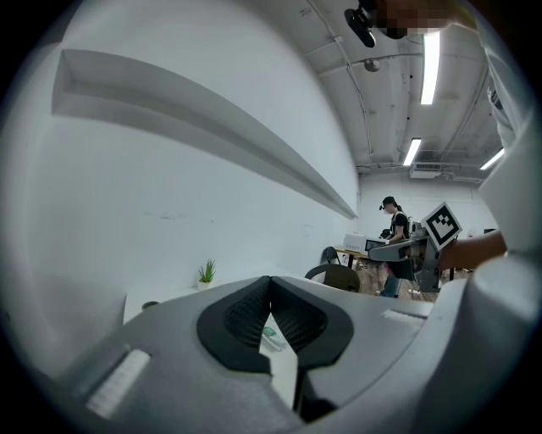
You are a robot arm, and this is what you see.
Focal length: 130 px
The scene depth at the surface at (155, 218) is 35.6 cm.
In camera coordinates, the surface at (286, 260) has a depth of 95.8 cm.
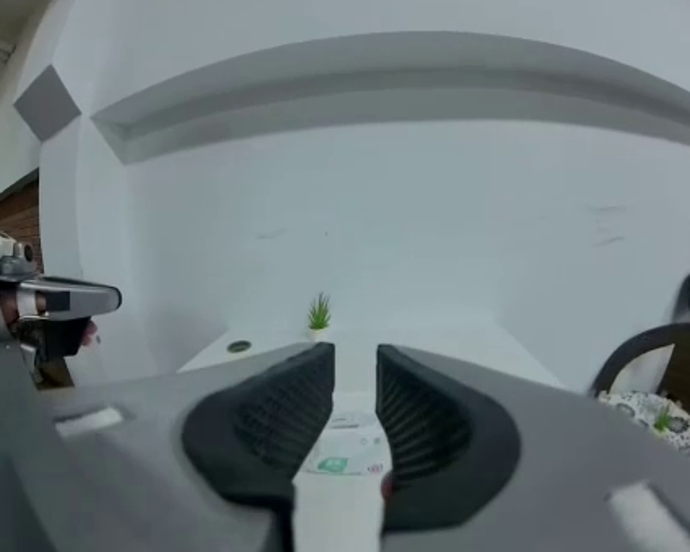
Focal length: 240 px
The scene depth at the surface at (321, 214) is 63.2 cm.
In camera coordinates, the surface at (236, 235) has a depth of 67.9 cm.
